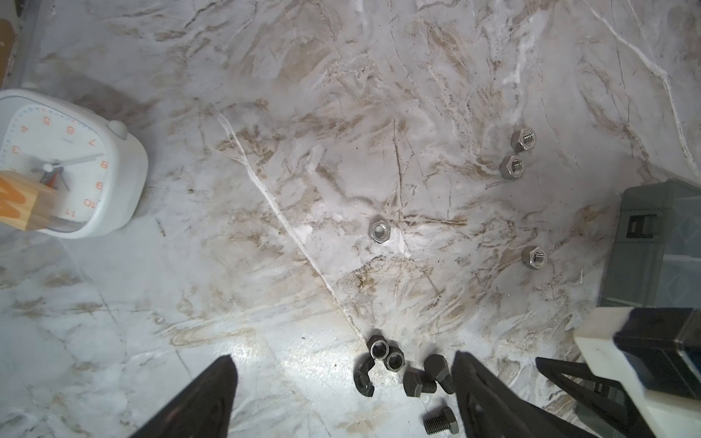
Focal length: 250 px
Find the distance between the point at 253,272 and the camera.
10 in
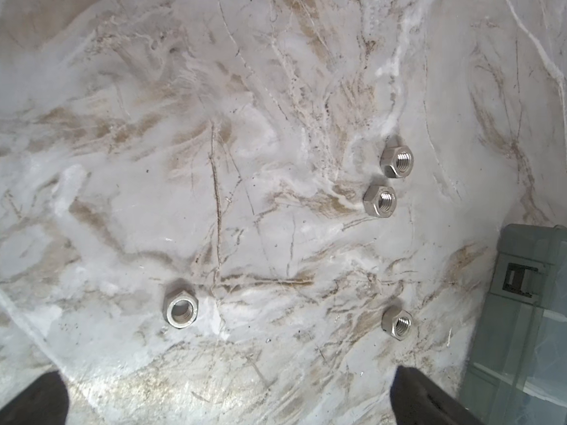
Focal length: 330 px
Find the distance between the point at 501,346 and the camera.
14 in
